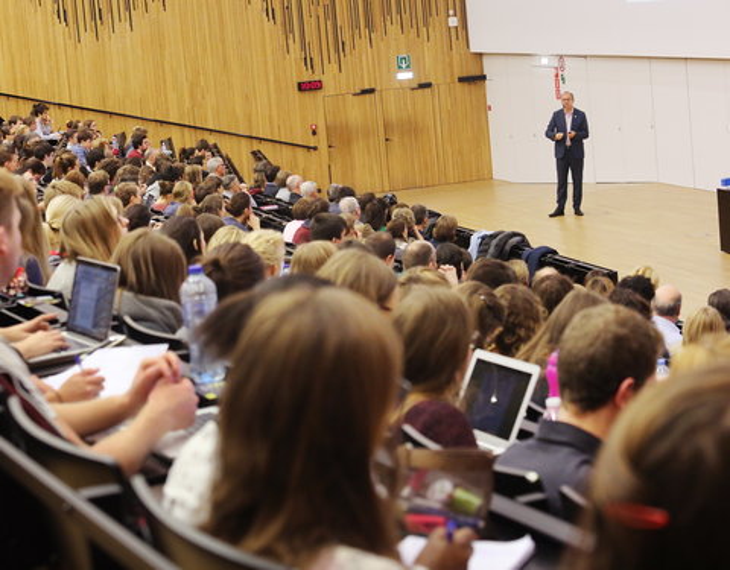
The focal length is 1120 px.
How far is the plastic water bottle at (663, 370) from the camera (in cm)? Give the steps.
Edge pixels: (663, 358), (660, 379)
True size ≈ 8.7 cm
Apparent size = √((663 - 660)² + (379 - 358)²) = 21 px
Distance from the camera = focal length × true size / apparent size = 1120 × 8.7 / 21 = 464.0 cm
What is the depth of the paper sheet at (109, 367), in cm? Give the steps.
Edge pixels: (44, 381), (167, 345)
True size ≈ 37.8 cm
Apparent size = √((167 - 44)² + (381 - 345)²) = 128 px
Distance from the camera = focal length × true size / apparent size = 1120 × 37.8 / 128 = 330.8 cm
